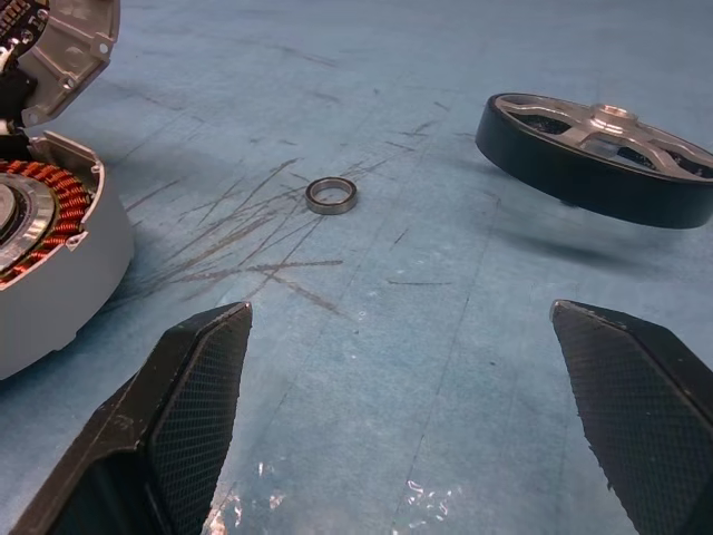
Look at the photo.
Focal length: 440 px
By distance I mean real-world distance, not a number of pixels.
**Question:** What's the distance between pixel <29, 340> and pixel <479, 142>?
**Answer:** ~0.157 metres

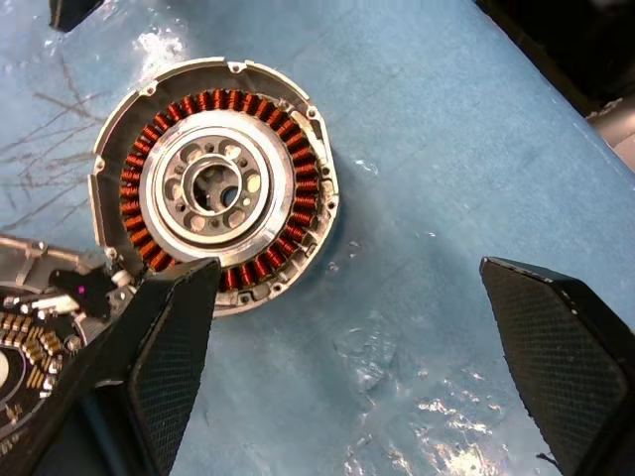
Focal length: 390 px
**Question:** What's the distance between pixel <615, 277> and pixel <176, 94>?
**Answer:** ~0.184 metres

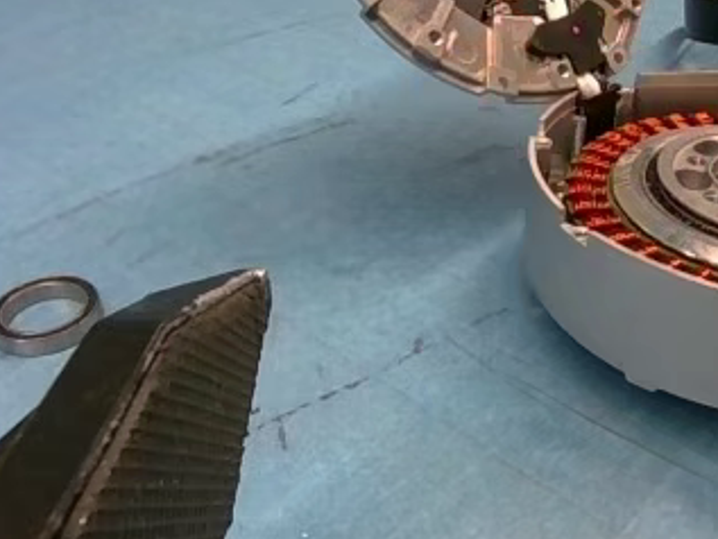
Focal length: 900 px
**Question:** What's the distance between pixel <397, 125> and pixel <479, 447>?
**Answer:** ~0.123 metres

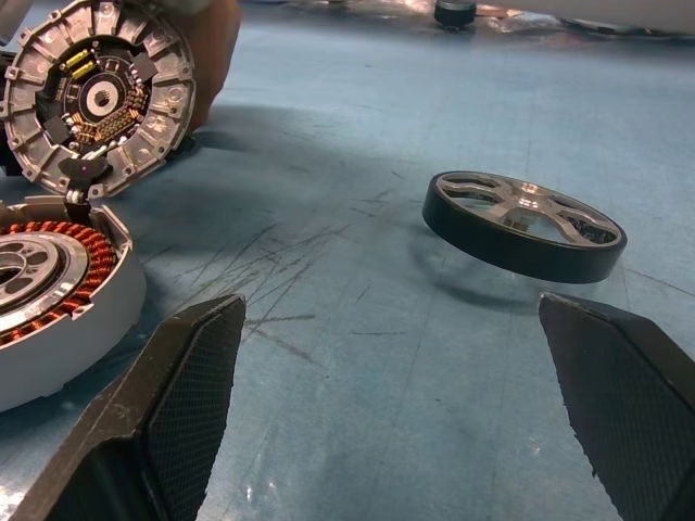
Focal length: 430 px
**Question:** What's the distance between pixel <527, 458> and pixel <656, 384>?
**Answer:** ~0.081 metres

